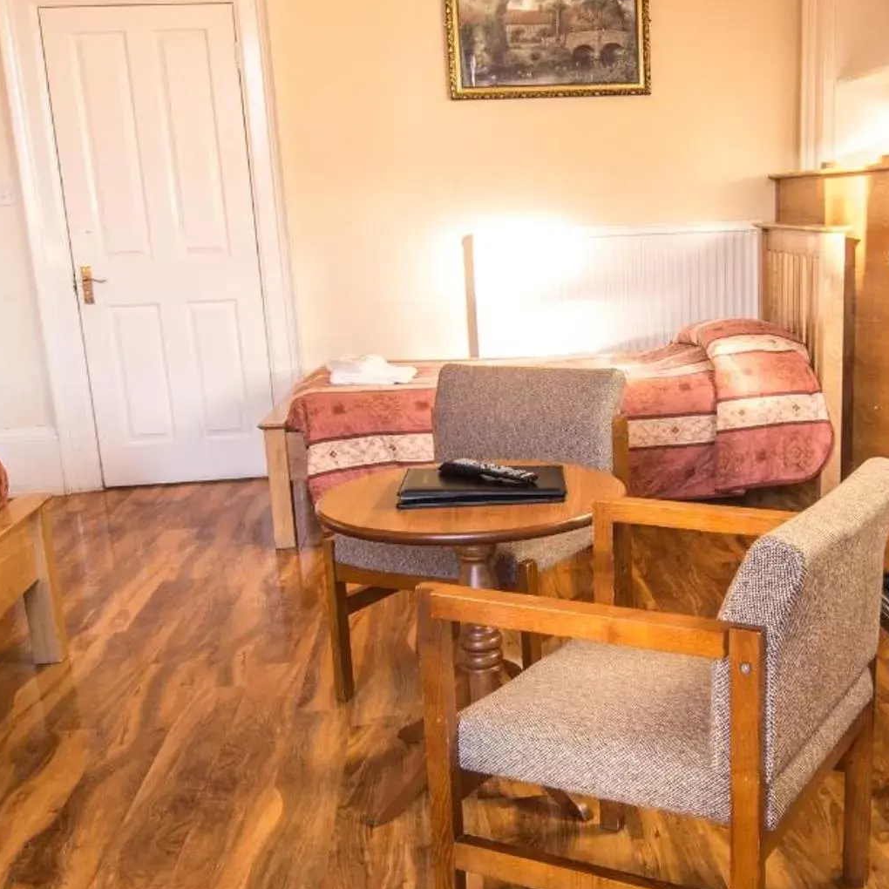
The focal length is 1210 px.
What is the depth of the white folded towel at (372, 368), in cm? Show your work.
Edge pixels: (328, 370), (417, 370)
Physical size across the line of sight ~ 34.7 cm
Size in the image = 417 - 328 = 89 px
Distance = focal length * physical size / size in the image = 1210 * 34.7 / 89 = 471.8 cm
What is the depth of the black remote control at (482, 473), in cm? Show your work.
Edge pixels: (438, 467), (538, 480)
Physical size across the line of sight ~ 22.3 cm
Size in the image = sqrt((538 - 438)**2 + (480 - 467)**2) = 101 px
Distance = focal length * physical size / size in the image = 1210 * 22.3 / 101 = 267.2 cm
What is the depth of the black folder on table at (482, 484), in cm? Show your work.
Edge pixels: (397, 489), (565, 482)
Physical size across the line of sight ~ 35.9 cm
Size in the image = sqrt((565 - 397)**2 + (489 - 482)**2) = 168 px
Distance = focal length * physical size / size in the image = 1210 * 35.9 / 168 = 258.6 cm
